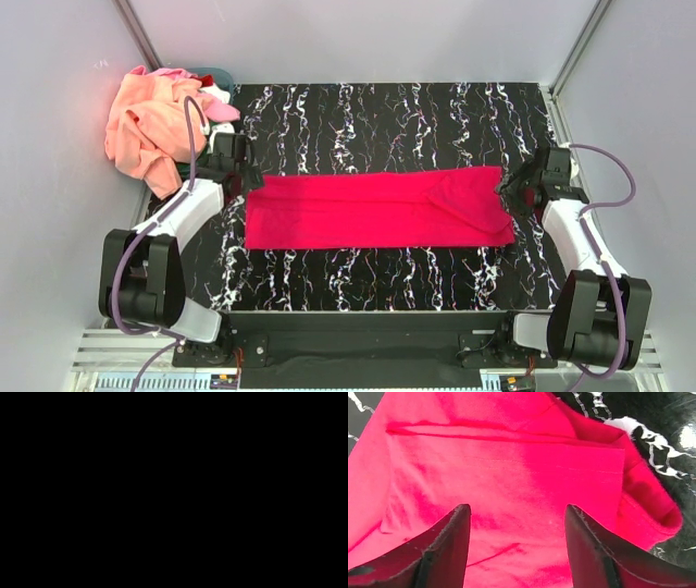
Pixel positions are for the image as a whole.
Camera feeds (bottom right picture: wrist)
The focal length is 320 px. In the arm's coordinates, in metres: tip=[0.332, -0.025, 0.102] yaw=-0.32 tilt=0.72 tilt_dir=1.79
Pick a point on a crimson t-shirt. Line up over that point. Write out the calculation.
Crimson t-shirt: pixel (501, 435)
Spot straight below the gripper: (560, 475)
Gap right in the image ≈ -0.046 m
Gap up in the image ≈ 0.024 m
Image right, in the arm's axes = (cos(yaw), sin(yaw)) = (cos(-0.32), sin(-0.32)) = (0.949, -0.315)
Image up, in the arm's axes = (-sin(yaw), cos(yaw)) = (0.315, 0.949)
Move = gap right × image right + gap up × image up = -0.046 × (0.949, -0.315) + 0.024 × (0.315, 0.949) = (-0.036, 0.037) m
New position = tip + move = (0.332, -0.025) + (-0.036, 0.037) = (0.296, 0.012) m
Length of the move = √((-0.036)² + 0.037²) = 0.052 m
Already lined up (within 0.02 m)? 0.052 ≥ 0.02, so no
